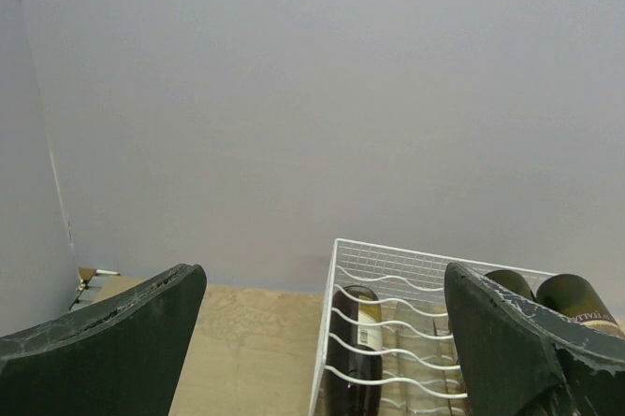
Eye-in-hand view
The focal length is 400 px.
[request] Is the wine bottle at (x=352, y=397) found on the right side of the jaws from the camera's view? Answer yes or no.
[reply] Yes.
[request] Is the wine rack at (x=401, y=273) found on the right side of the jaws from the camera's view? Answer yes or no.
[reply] Yes.
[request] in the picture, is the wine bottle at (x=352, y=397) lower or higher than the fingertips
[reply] In the picture, the wine bottle at (x=352, y=397) appears lower than the fingertips.
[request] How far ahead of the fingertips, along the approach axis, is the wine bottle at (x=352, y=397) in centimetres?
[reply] Roughly 6.3 centimeters ahead of the tips.
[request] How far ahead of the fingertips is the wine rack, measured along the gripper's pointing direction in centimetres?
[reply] 23.1 centimeters along the approach axis.
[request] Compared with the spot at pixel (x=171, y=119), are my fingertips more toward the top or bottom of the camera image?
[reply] The fingertips are closer to the bottom edge than the spot at pixel (x=171, y=119).
